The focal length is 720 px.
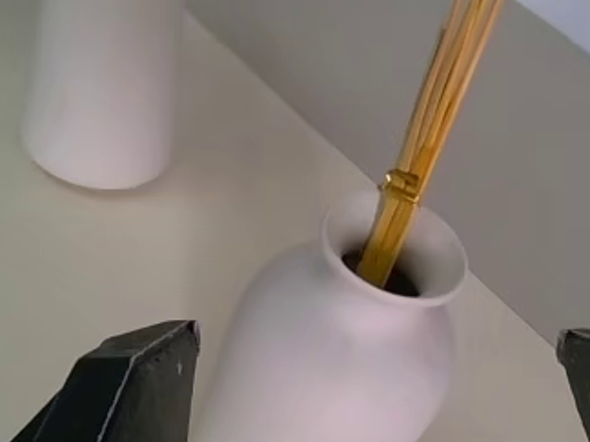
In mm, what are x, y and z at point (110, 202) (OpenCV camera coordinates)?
(-100, -9, 397)

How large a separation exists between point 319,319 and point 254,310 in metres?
0.031

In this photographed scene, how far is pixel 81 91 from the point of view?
0.351 metres

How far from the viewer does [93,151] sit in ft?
1.208

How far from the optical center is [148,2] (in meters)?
0.331

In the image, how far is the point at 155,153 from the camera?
15.35 inches

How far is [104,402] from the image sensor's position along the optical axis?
2.75 inches

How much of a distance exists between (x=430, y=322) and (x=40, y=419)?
15.8 centimetres

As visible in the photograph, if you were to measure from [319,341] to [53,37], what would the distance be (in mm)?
212

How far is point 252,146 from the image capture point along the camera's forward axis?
476 mm

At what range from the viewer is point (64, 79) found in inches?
13.73

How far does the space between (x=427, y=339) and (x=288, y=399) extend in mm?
47

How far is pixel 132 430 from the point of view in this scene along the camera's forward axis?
7.2cm

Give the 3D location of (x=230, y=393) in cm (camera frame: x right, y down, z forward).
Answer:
(-2.2, 5.9, 24.4)

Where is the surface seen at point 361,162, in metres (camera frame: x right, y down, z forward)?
(0.047, -0.040, 0.506)

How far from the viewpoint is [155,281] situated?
0.367 meters

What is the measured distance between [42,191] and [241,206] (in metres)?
0.110

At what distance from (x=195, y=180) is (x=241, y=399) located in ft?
0.707
